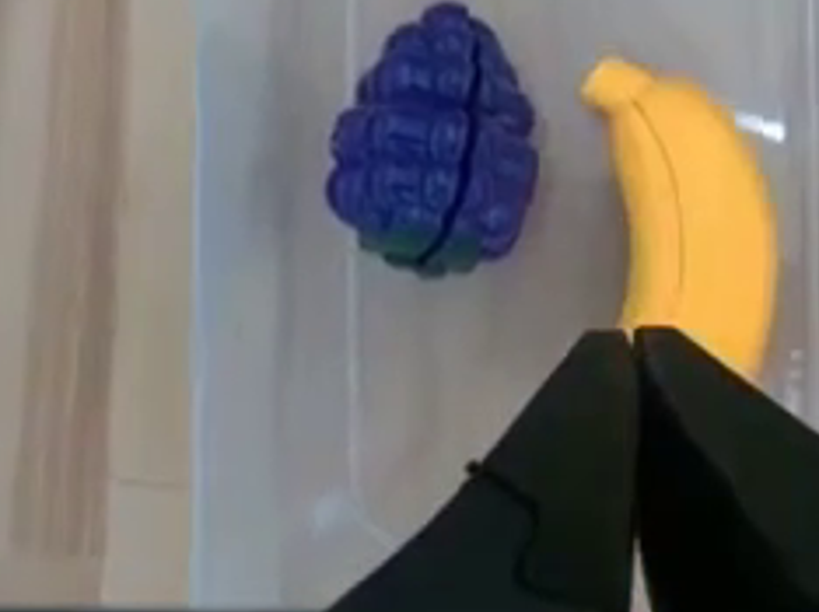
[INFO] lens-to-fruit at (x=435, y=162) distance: 24.4 centimetres.
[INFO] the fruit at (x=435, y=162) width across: 4.4 centimetres.
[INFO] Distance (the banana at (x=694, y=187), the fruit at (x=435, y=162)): 5.7 centimetres.
